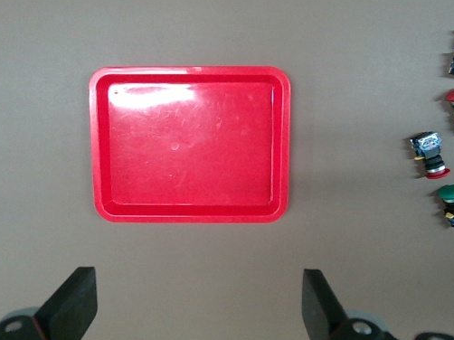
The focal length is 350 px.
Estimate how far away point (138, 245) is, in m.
0.646
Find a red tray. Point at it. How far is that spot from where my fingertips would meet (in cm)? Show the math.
Where the fingertips would meet: pixel (199, 290), depth ≈ 16.4 cm
Red tray: pixel (192, 74), depth ≈ 57.9 cm
Forward = object depth - fingertip depth = 57.9 - 16.4 = 41.5 cm
Right of the fingertips ≈ -3.9 cm
Down from the fingertips ≈ -19.9 cm
Distance = √(forward² + right² + down²) = √(41.5² + (-3.9)² + (-19.9)²) = 46.2 cm
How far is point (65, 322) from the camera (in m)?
0.122
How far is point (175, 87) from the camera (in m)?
0.605
